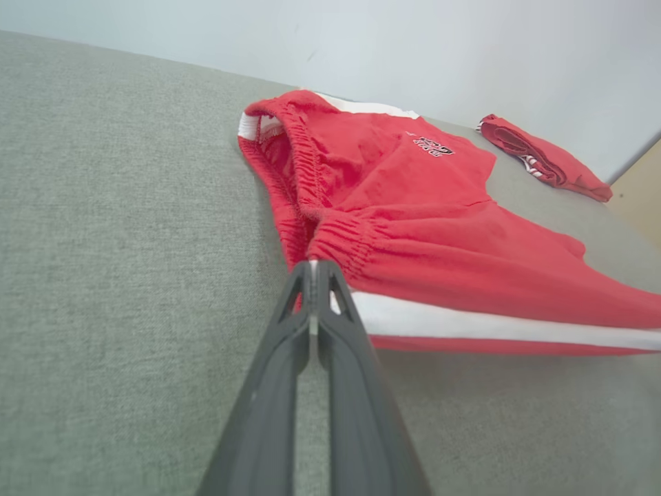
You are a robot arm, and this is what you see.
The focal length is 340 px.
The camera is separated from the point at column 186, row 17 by 47.3 cm.
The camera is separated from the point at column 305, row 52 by 57.1 cm.
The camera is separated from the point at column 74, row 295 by 14.1 cm.
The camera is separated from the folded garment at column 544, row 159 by 50.8 cm.
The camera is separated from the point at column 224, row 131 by 26.7 cm.
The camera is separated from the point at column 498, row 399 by 20.4 cm.
